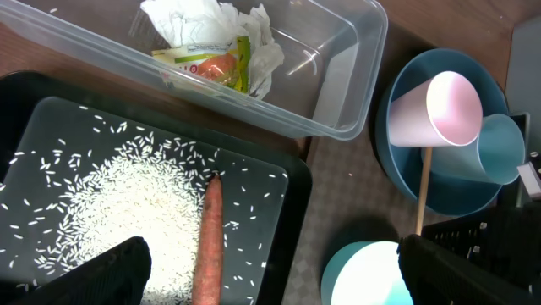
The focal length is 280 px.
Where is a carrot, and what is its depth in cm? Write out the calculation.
Pixel: (207, 278)
Opposite edges: (200, 239), (222, 241)
Apparent span = √((222 - 200)² + (241 - 239)²) = 22 px
Actual span ≈ 2.1 cm
Depth = focal length × actual span / apparent span = 280 × 2.1 / 22 = 26.7 cm
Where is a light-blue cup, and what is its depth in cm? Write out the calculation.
Pixel: (500, 140)
Opposite edges: (475, 181), (483, 118)
Apparent span = √((483 - 475)² + (181 - 118)²) = 64 px
Actual span ≈ 6.9 cm
Depth = focal length × actual span / apparent span = 280 × 6.9 / 64 = 30.2 cm
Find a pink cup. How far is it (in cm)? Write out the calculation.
Pixel: (436, 113)
Opposite edges: (435, 76), (435, 146)
Apparent span = 146 - 76 = 70 px
Actual span ≈ 6.9 cm
Depth = focal length × actual span / apparent span = 280 × 6.9 / 70 = 27.6 cm
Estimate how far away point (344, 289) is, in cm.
31.4
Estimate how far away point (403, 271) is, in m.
0.091
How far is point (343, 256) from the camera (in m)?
0.297
